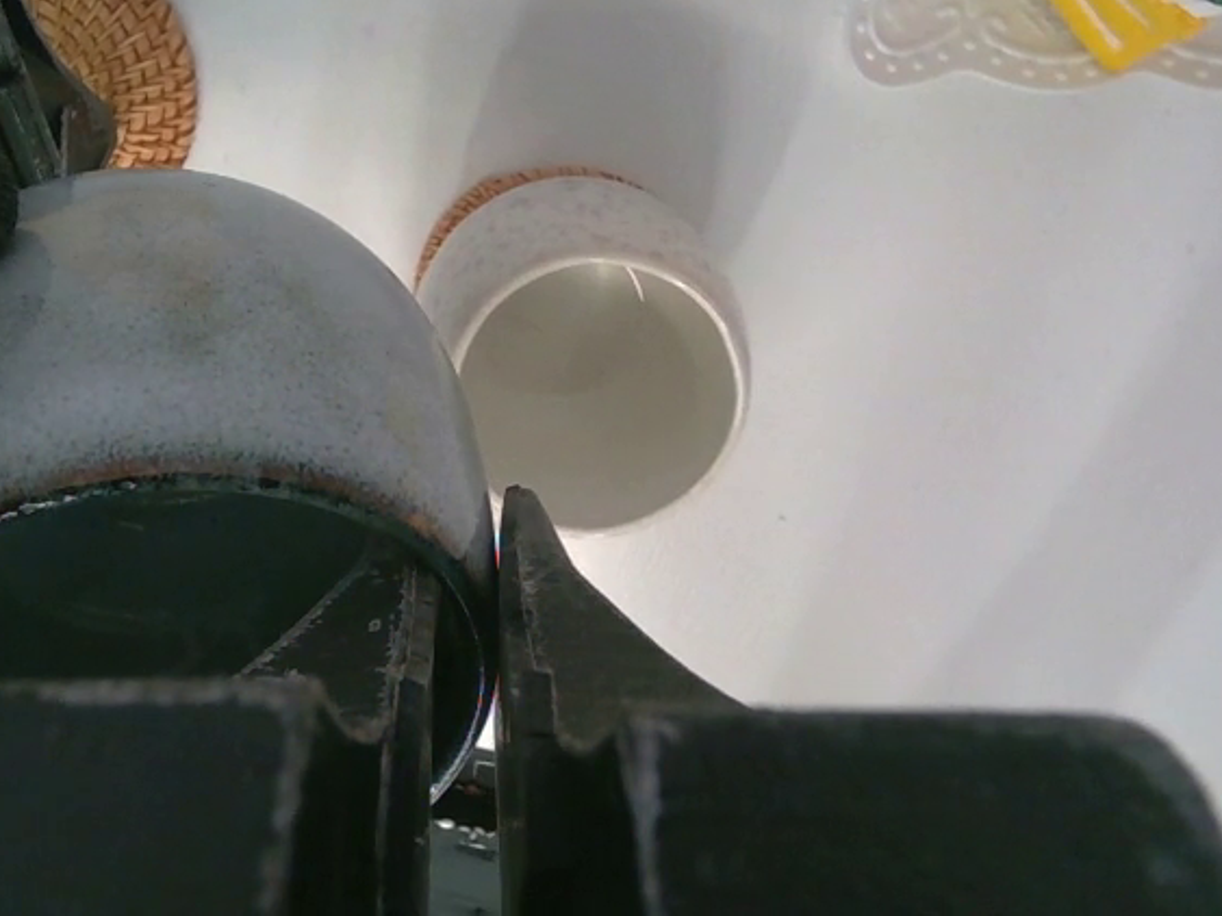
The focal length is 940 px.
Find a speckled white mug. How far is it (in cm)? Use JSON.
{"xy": [552, 307], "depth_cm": 32.5}
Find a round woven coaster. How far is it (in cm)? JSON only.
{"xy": [105, 16], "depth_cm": 28.6}
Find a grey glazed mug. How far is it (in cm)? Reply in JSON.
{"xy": [170, 378], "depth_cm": 9.7}
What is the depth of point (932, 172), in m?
0.311
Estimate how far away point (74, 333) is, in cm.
10.0
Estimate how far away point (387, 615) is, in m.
0.092
